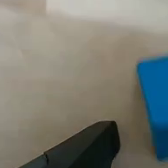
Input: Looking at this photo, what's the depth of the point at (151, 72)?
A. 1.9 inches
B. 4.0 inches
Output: B
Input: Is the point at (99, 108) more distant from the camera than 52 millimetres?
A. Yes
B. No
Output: A
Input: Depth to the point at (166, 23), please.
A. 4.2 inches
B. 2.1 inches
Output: A
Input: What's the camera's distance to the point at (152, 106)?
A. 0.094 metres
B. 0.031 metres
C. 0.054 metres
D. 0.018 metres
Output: A
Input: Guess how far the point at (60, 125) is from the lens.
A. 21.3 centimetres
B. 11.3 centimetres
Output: B
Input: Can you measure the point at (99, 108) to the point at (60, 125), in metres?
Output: 0.016 metres.
